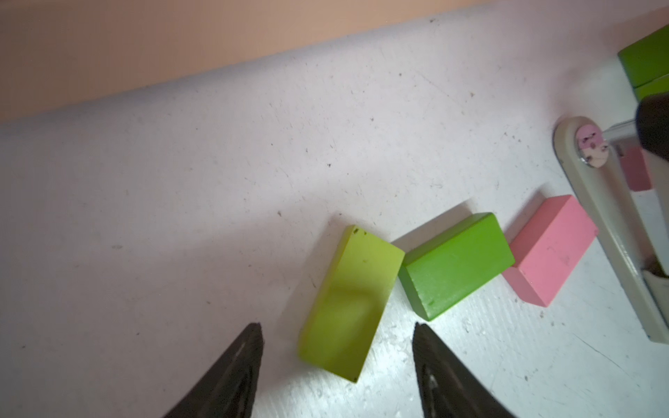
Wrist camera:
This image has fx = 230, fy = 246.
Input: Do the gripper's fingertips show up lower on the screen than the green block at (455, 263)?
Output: Yes
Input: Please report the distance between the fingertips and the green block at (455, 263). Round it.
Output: ~0.07 m
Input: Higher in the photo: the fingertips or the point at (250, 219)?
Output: The point at (250, 219)
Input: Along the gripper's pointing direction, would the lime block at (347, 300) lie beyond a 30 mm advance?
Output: No
